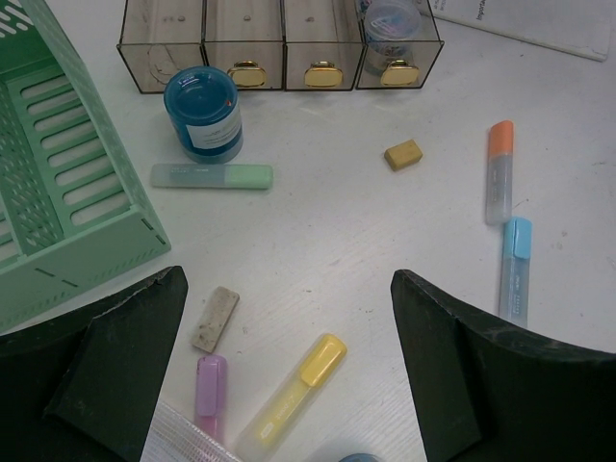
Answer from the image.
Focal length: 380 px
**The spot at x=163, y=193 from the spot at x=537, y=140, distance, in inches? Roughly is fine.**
Around 16in

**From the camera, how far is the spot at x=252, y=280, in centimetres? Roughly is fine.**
Around 35cm

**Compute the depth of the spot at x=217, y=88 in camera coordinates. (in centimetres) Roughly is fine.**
Around 33cm

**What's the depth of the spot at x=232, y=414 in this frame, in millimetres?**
Around 305mm

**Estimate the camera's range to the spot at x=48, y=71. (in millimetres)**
Around 406mm

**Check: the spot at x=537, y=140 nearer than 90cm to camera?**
Yes

